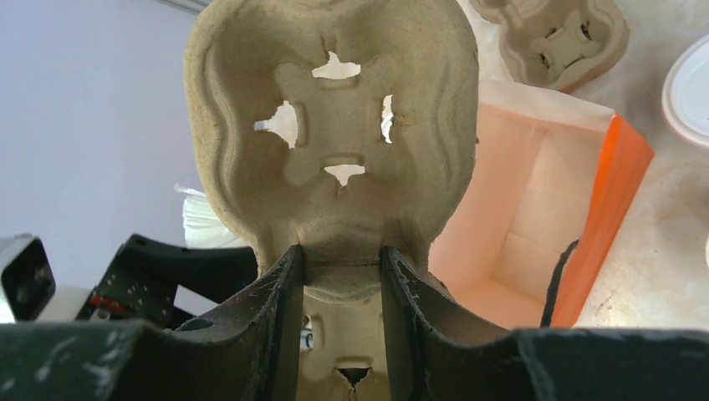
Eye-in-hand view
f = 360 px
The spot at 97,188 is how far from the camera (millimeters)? 639
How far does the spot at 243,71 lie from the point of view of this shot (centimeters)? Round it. 14
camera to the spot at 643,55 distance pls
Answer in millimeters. 378
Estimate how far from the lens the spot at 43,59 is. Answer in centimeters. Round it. 60
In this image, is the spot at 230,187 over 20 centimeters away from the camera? No
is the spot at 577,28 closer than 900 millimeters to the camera Yes
